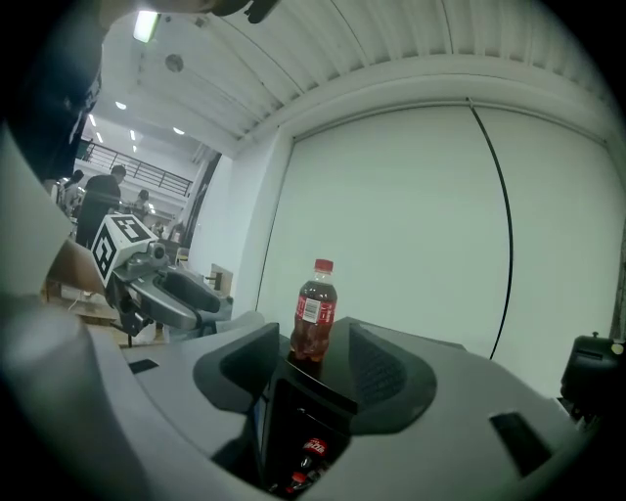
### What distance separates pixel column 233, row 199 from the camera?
1588 mm

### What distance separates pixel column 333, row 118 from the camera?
1149 mm

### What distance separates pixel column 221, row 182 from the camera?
2121 mm

